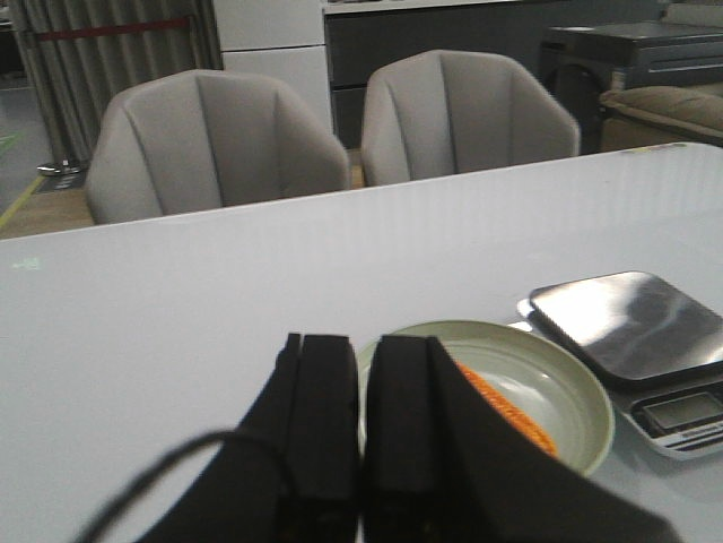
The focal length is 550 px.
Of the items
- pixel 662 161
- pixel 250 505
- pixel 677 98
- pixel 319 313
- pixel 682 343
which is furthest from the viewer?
pixel 677 98

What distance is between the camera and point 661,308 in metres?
0.488

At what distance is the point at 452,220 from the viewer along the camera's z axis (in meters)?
0.782

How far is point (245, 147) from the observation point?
1112 mm

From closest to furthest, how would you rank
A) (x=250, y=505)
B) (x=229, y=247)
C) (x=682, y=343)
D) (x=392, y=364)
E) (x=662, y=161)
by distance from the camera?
(x=250, y=505) → (x=392, y=364) → (x=682, y=343) → (x=229, y=247) → (x=662, y=161)

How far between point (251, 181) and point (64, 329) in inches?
23.48

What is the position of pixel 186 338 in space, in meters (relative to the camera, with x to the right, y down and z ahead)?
(-0.174, 0.092, 0.553)

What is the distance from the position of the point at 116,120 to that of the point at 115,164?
97 mm

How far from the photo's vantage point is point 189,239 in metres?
0.768

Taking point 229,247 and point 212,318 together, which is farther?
point 229,247

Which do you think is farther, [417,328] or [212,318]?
[212,318]

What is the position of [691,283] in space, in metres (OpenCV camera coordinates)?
(0.353, 0.040, 0.598)

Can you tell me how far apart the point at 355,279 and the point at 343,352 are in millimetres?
537

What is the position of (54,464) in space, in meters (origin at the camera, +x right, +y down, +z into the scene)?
(-0.228, 0.162, 0.414)

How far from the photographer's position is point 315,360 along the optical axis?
4.01 inches

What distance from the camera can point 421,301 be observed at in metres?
0.590

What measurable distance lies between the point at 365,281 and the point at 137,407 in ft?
0.899

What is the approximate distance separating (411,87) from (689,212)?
627 millimetres

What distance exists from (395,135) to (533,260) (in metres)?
0.587

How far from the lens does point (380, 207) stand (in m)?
0.840

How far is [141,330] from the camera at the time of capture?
0.570 m

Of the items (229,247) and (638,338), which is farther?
(229,247)

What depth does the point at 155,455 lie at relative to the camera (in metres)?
0.417
